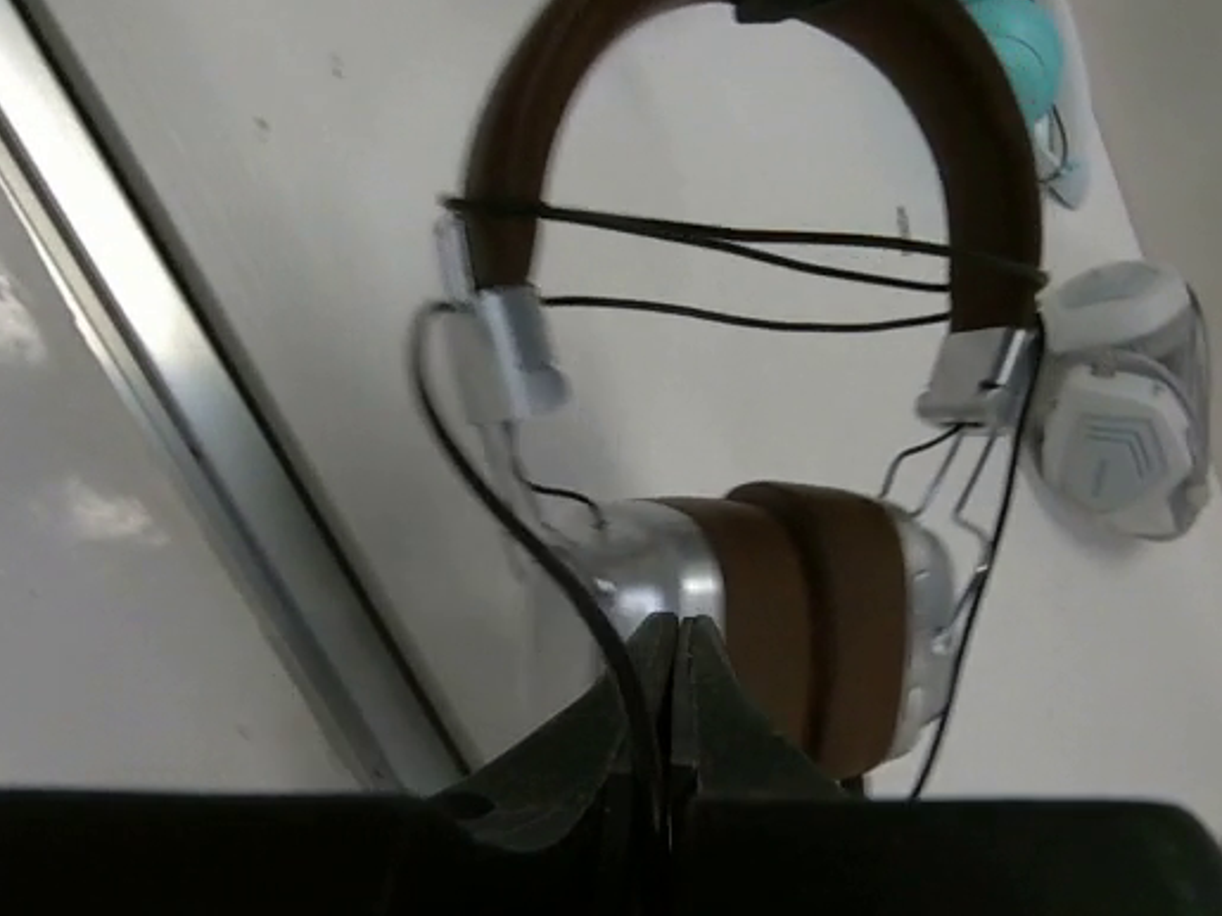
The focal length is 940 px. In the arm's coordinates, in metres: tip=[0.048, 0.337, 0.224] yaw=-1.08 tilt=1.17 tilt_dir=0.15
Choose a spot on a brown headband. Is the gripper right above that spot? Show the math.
Brown headband: at (917, 36)
Going straight down, the gripper lands at: (311, 656)
Offset right in the image ≈ 0.075 m
Offset up in the image ≈ 0.149 m
Image right, in the arm's axes = (cos(yaw), sin(yaw)) = (cos(-1.08), sin(-1.08)) = (0.471, -0.882)
Image up, in the arm's axes = (-sin(yaw), cos(yaw)) = (0.882, 0.471)
Move = offset right * image right + offset up * image up = 0.075 * (0.471, -0.882) + 0.149 * (0.882, 0.471) = (0.167, 0.004) m
New position = tip + move = (0.048, 0.337) + (0.167, 0.004) = (0.215, 0.341) m
Length of the move = sqrt(0.167^2 + 0.004^2) = 0.167 m
Lined up (within 0.02 m)? 0.167 >= 0.02, so no
